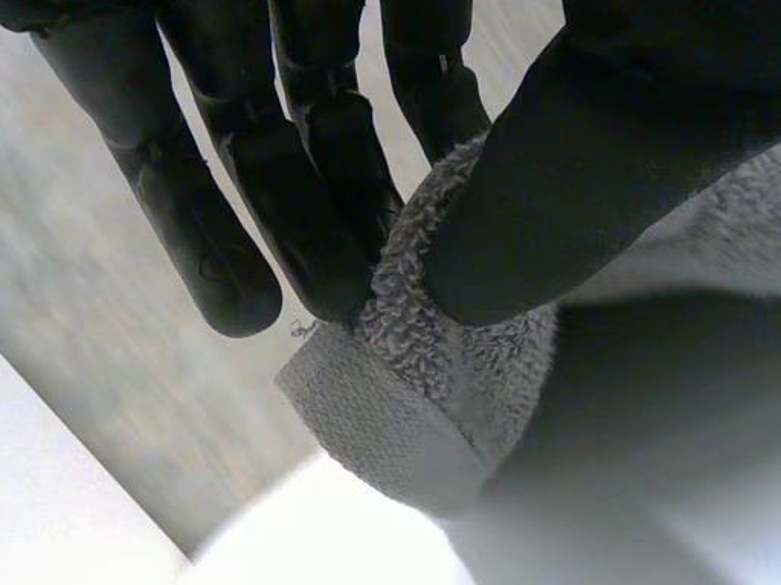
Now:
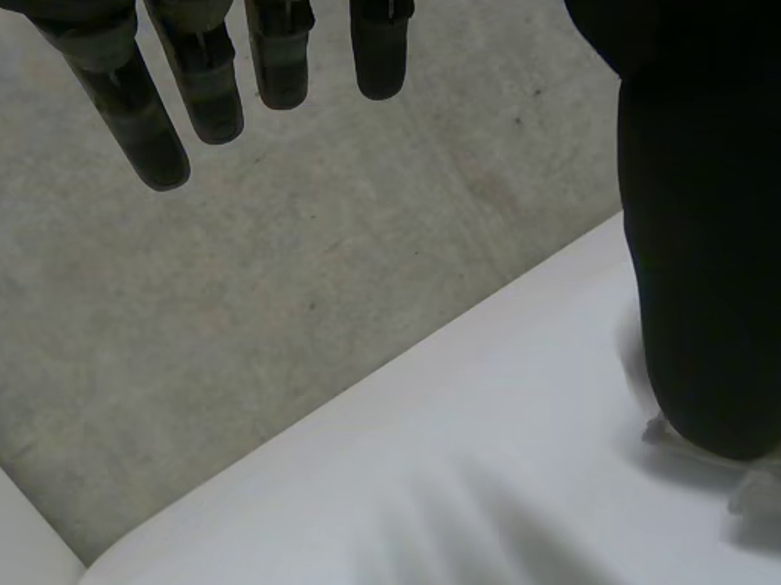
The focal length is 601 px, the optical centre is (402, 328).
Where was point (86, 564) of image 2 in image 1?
[186, 553]
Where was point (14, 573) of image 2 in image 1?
[118, 564]
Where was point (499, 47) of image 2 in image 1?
out of view
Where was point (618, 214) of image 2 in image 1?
hidden
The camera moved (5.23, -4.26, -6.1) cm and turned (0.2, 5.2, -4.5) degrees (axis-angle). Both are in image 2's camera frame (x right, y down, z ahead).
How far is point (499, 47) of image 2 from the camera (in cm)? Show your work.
Match in image 1: out of view, so can't triangulate
Estimated depth ≈ 65.5 cm
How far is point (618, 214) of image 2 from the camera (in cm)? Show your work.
Match in image 1: hidden, so can't triangulate
Estimated depth ≈ 70.1 cm
